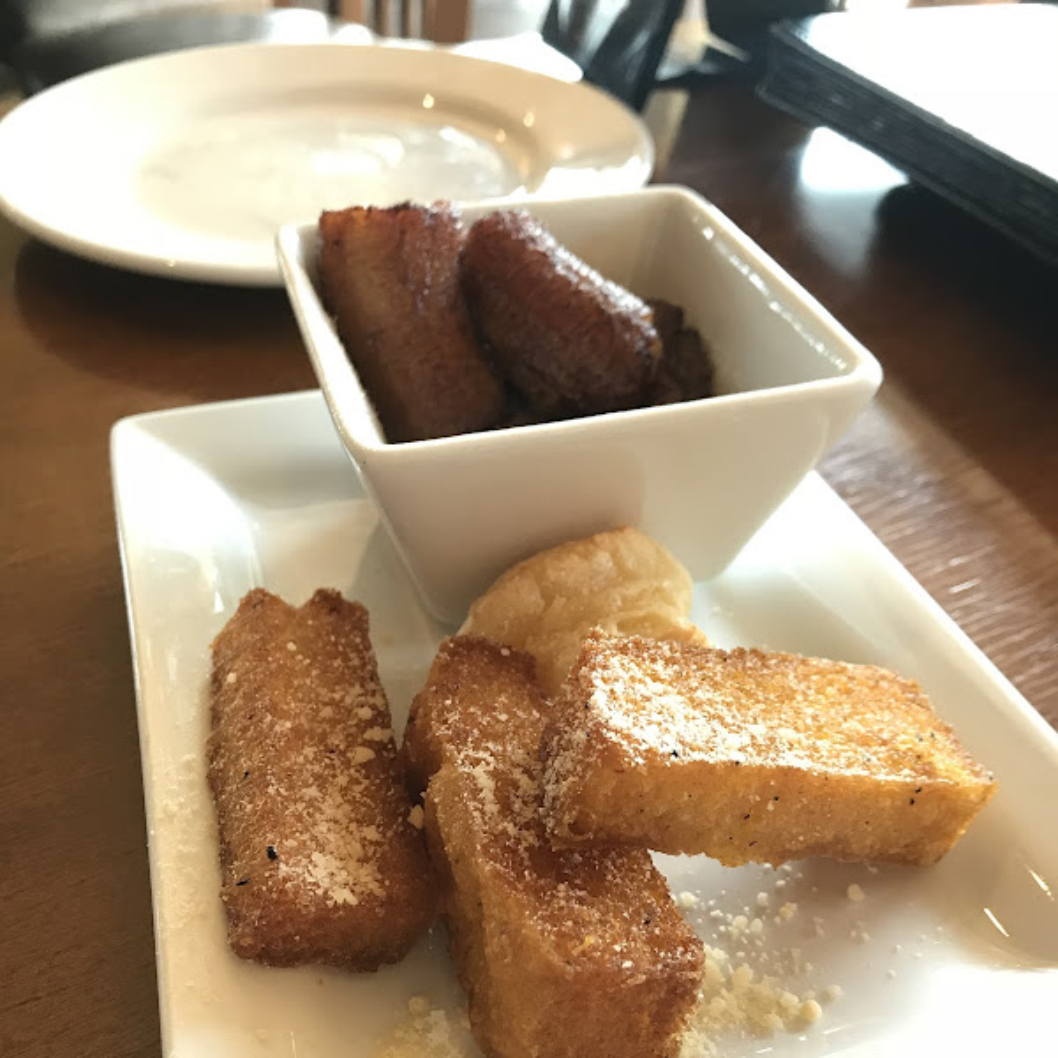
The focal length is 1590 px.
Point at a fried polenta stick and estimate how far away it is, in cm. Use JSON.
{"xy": [753, 759], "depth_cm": 24.4}
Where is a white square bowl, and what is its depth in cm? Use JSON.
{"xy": [616, 452], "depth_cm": 27.4}
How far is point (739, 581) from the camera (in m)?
0.316
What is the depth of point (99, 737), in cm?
27.7
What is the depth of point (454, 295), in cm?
31.0
